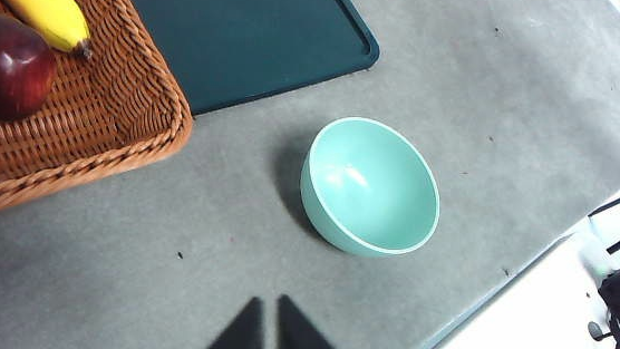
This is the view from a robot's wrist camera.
The move that takes the tool tip to the dark maroon plum at [1, 65], in its own frame, is 0.162 metres to the left, 0.034 metres up and 0.206 metres forward.
In the pointing direction, the distance still to close between the jaws and the brown wicker basket at [75, 132] is 0.253 metres.
In the plane at right angles to the fingers, the tool must move to align with the dark green flat tray at [240, 22] by 0.032 metres to the left and 0.050 metres up.
Measured from the fingertips, the teal bowl at [370, 185] is 0.351 metres away.
The left/right displacement of the brown wicker basket at [75, 132] relative to the tool tip is 0.143 metres to the left.
